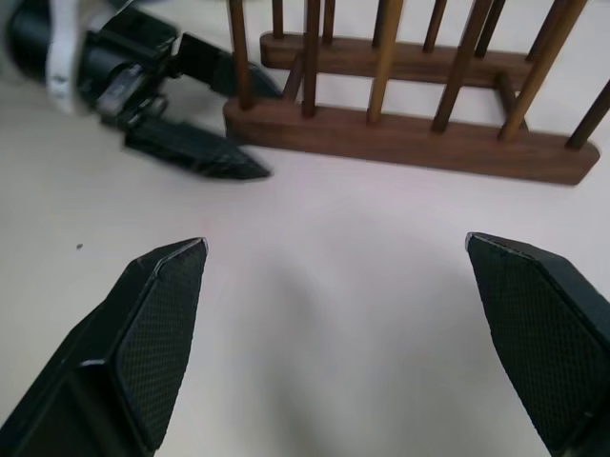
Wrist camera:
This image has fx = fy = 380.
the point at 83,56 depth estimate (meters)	0.174
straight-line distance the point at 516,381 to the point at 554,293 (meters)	0.022
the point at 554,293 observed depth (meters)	0.068
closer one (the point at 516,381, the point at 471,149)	point at 516,381
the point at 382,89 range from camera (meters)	0.195
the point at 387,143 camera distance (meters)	0.208
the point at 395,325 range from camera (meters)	0.150
